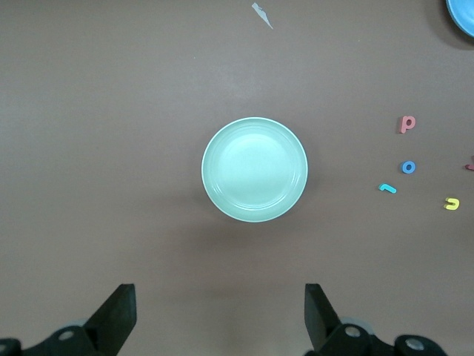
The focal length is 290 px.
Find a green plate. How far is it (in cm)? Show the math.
Position in the image: (254, 172)
Endpoints: (201, 169), (307, 169)
Span in the image = 307 - 201 = 106 px
Physical span: about 19.7 cm
Depth = focal length * physical span / span in the image = 290 * 19.7 / 106 = 53.9 cm
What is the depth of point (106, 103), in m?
0.534
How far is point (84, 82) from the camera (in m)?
0.527
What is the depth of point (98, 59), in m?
0.520
